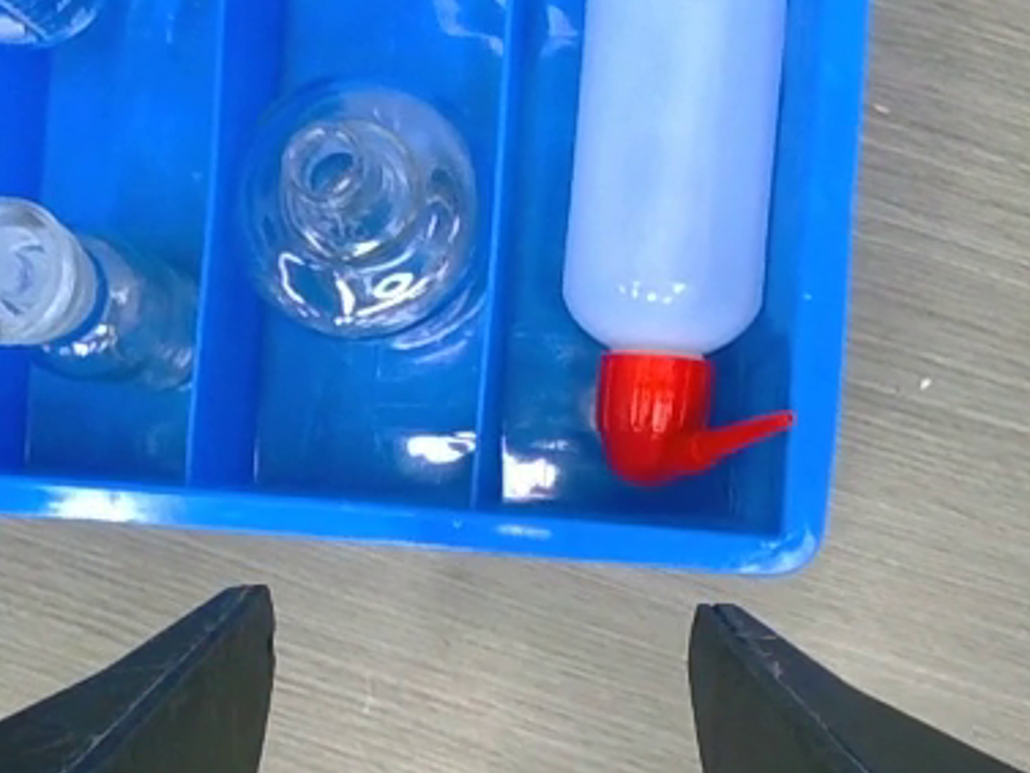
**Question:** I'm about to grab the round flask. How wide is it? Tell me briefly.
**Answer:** About 2.6 in across.

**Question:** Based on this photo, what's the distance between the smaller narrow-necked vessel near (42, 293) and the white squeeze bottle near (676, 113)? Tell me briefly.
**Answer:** Around 7.0 in.

